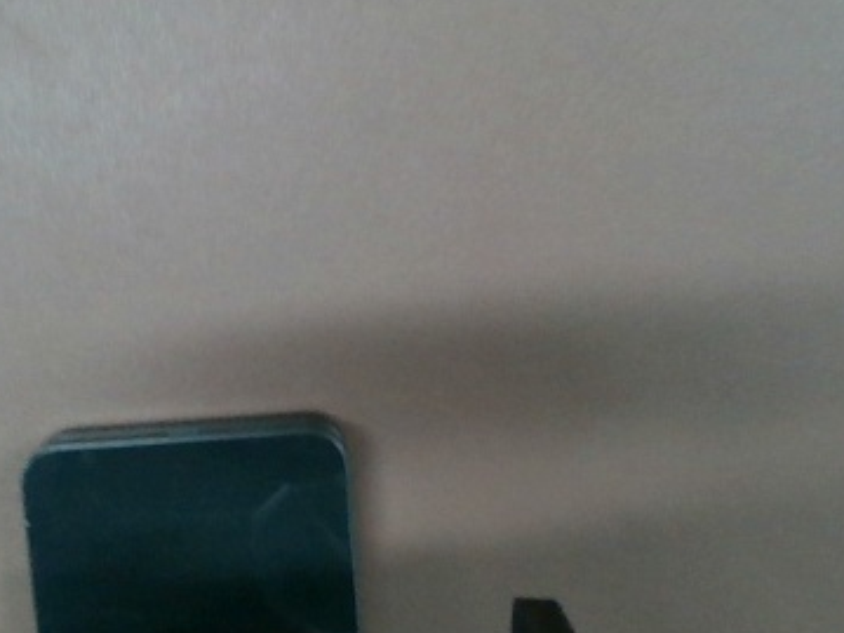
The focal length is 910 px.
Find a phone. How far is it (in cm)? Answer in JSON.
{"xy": [189, 542], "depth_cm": 20.0}
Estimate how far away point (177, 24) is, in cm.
20.6
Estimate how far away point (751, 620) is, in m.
0.216
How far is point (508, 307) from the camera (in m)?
0.210
